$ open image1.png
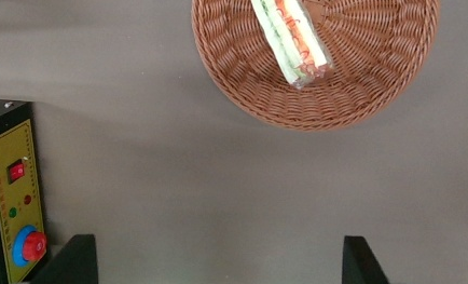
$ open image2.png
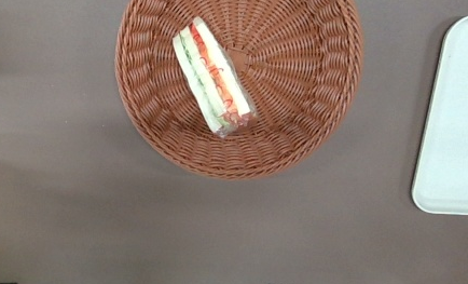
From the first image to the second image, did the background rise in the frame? no
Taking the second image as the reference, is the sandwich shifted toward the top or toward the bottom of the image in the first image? toward the top
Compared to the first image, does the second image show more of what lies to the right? yes
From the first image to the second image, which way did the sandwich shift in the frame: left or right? left
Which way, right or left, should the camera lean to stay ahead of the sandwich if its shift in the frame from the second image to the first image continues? right
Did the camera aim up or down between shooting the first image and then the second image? up
